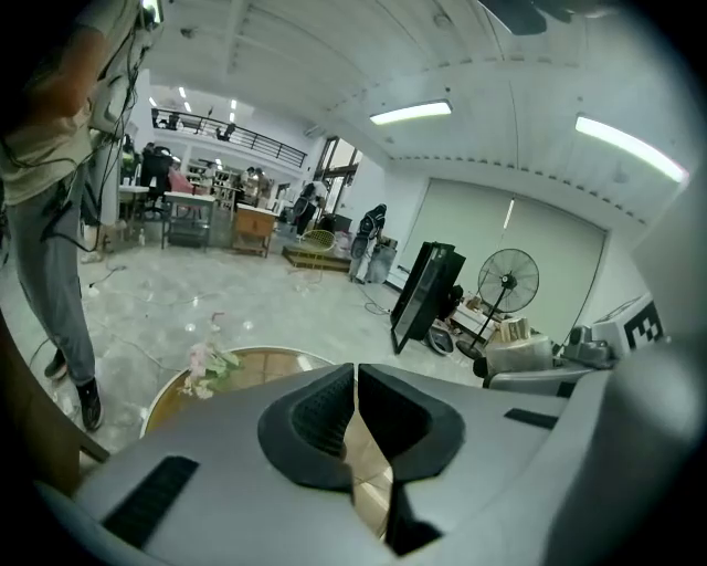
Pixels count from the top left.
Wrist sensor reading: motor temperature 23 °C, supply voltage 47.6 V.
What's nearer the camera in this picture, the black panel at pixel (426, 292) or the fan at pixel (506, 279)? black panel
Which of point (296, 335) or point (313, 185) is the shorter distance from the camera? point (296, 335)
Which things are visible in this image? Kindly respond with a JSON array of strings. ["gripper jaws", "people", "desks", "pedestal fan", "black panel-like object", "pink and white flowers", "round table", "yellow wire chair", "ceiling lights", "window blinds", "railing", "cables"]
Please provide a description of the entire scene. The photograph shows a spacious white indoor room with a glossy pale floor, seen through a wide-angle lens above a pair of dark gripper jaws. A person in grey trousers stands on the left, while other people and several desks are visible in the background beneath a railed upper level. On the right are a black pedestal fan, a tall black panel-like object and assorted items in front of pale blinds.
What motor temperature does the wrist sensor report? The motor temperature is 23 °C.
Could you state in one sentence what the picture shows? The picture shows a wide-angle view from a gripper over a round table with flowers, looking out into a large, bright workspace with people, desks and a standing fan.
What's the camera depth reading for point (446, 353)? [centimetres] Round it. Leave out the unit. 163
